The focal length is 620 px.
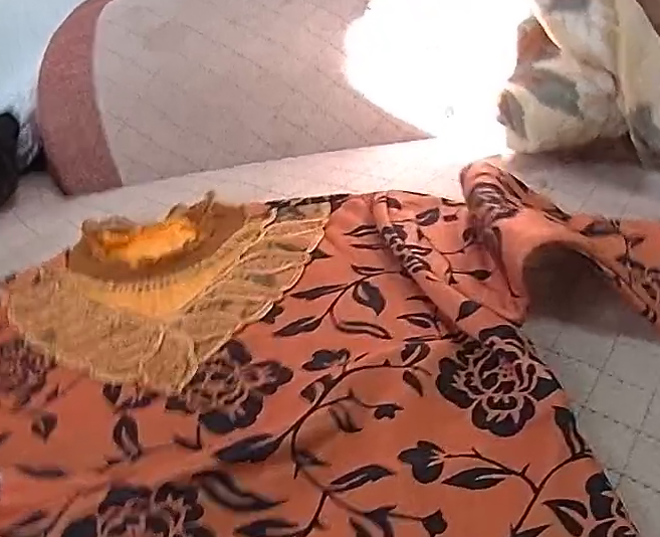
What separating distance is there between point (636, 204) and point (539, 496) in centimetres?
33.6

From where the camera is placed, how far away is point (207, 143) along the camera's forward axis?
688 mm

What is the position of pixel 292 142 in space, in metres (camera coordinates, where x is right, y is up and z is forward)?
(-0.040, 0.144, 0.694)

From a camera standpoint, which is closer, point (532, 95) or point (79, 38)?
point (532, 95)

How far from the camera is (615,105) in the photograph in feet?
1.675

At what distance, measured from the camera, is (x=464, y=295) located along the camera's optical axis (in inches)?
14.89

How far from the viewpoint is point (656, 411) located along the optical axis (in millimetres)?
299

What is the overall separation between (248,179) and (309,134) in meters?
0.111

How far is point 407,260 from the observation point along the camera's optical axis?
16.56 inches

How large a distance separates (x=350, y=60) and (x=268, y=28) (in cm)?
9.8

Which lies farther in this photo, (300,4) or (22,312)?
(300,4)

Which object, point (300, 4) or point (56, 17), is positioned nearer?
point (300, 4)

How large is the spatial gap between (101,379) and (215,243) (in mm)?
162

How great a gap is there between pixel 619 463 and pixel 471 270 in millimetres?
178

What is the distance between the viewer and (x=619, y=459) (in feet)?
0.903

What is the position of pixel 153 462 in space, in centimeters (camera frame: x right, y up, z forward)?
(-9.1, -9.7, 29.7)

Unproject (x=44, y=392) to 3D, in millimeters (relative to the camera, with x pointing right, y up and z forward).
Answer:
(-182, -74, 361)

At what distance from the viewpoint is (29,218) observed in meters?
0.640

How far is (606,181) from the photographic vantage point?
1.739ft

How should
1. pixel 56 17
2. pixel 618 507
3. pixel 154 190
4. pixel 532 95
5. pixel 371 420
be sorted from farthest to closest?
pixel 56 17
pixel 154 190
pixel 532 95
pixel 371 420
pixel 618 507

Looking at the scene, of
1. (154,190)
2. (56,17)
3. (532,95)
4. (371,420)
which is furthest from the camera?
(56,17)

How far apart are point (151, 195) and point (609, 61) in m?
0.466

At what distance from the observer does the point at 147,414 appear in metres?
0.327
